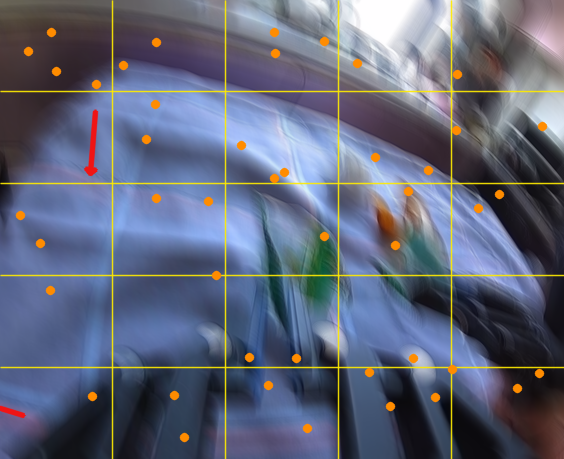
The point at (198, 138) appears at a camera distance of 10 inches.
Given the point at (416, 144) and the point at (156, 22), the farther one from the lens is the point at (416, 144).
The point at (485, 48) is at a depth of 55 inches.
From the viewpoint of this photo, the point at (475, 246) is 17 inches away.
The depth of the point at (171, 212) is 8 inches.
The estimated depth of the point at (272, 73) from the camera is 24 inches.
